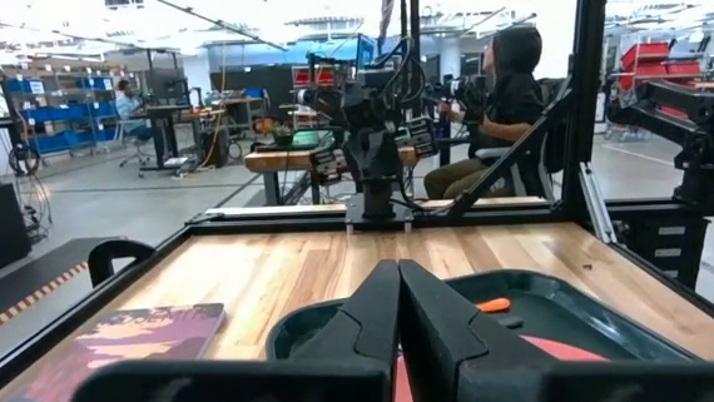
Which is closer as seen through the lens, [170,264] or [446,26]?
[170,264]

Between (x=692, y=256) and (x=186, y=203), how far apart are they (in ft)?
12.72

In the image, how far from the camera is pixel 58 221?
361.4 cm

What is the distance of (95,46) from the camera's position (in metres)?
5.10

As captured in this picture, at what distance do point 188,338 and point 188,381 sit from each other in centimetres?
46.2

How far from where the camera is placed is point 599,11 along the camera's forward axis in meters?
0.65

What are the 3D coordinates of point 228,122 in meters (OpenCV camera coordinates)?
(-1.684, -1.036, 5.363)

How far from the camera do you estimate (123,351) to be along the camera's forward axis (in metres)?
0.43

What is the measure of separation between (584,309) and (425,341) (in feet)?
1.47

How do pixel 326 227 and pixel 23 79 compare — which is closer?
pixel 326 227

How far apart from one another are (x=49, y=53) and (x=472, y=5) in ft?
16.36

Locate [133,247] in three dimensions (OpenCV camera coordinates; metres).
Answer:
(-0.352, 0.073, 0.640)

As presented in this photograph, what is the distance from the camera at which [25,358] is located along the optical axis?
16.35 inches

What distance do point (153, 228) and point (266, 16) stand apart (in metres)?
2.94

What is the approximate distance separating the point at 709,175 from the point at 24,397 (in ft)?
3.34

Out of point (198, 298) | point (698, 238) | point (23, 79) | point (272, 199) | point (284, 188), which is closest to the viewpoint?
point (198, 298)

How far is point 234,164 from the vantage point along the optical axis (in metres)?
5.46

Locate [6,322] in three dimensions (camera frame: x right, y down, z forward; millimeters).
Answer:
(-1806, 626, 2088)

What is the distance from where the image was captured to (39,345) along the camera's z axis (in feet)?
1.42

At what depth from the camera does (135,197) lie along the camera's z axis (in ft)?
13.88

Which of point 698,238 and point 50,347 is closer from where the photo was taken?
point 50,347

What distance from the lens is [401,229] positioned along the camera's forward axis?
2.507 ft

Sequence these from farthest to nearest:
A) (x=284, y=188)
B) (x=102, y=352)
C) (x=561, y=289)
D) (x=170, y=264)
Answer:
(x=284, y=188) > (x=170, y=264) > (x=561, y=289) > (x=102, y=352)
